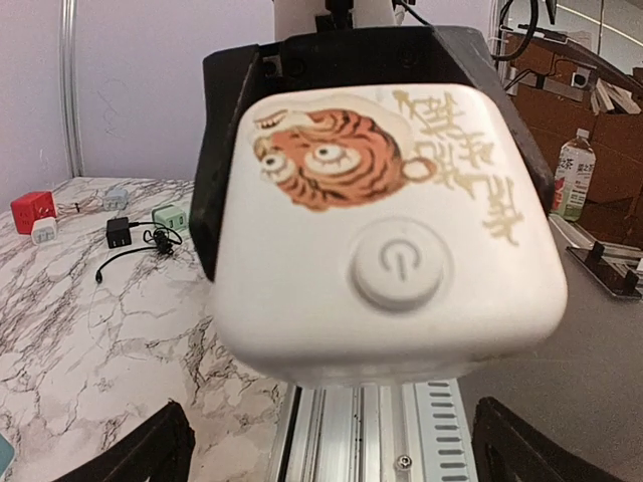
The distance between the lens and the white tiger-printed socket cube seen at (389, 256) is 4.5 cm.
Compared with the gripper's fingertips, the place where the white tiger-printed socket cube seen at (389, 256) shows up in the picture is higher.
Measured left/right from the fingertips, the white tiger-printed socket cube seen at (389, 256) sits 0.7 cm right.
